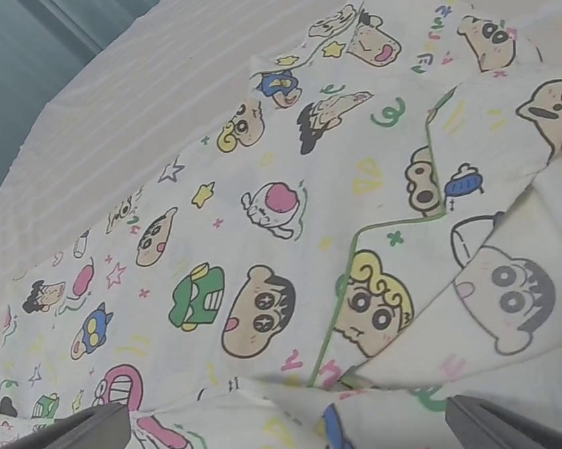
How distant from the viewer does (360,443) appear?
11.7cm

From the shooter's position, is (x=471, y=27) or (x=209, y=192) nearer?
(x=471, y=27)

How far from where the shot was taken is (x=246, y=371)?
170 mm

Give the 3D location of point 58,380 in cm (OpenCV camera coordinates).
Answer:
(-19.4, 13.6, 25.7)

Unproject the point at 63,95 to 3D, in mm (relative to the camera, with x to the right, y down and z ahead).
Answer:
(-788, -472, 1105)

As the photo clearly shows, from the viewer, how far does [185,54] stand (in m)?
0.514

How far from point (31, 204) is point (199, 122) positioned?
46.1 centimetres

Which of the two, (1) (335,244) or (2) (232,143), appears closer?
(1) (335,244)

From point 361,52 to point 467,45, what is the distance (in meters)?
0.074

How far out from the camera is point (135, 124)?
0.459 meters

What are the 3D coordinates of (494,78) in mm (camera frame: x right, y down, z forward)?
(114, -78, 161)

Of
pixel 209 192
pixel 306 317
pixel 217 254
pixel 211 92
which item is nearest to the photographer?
pixel 306 317

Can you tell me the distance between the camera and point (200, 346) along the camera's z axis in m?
0.199

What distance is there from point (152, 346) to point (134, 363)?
0.019 meters

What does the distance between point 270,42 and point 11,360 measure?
1.445 ft

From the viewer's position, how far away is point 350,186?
0.646 feet

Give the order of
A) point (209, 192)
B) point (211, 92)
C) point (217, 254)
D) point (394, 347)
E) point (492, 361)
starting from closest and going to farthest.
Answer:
point (492, 361) < point (394, 347) < point (217, 254) < point (209, 192) < point (211, 92)

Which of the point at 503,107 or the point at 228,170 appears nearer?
the point at 503,107

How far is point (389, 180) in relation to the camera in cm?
18.8

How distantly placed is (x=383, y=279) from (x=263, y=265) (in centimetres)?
7.6

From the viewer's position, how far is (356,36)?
236 mm

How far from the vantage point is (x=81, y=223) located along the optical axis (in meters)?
0.389

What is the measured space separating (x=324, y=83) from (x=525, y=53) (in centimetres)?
14.0
